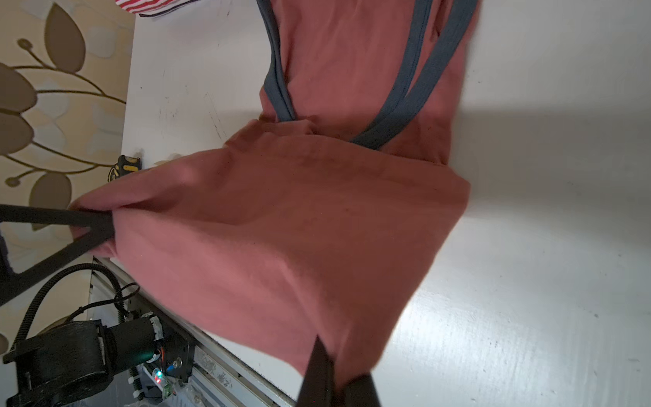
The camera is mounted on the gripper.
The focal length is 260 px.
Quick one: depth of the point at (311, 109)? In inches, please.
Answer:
Roughly 11.0 in
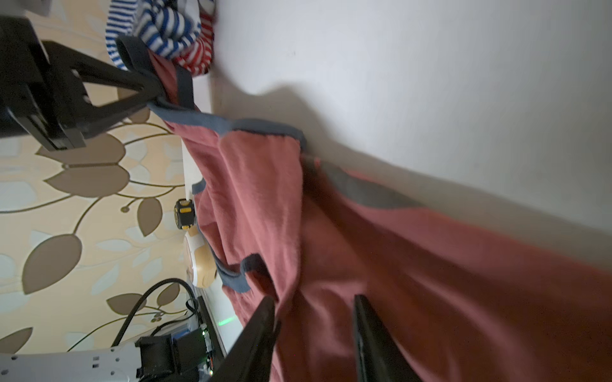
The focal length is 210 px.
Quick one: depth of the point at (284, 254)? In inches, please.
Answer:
Roughly 4.1 in
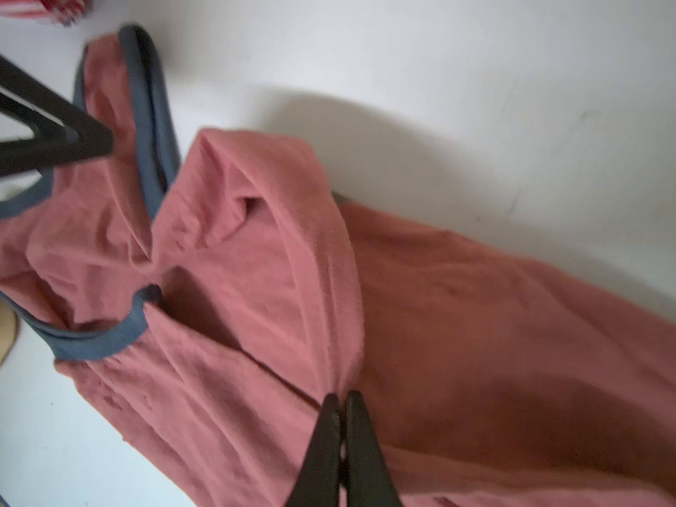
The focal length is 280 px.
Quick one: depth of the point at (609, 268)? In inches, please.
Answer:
Roughly 5.2 in
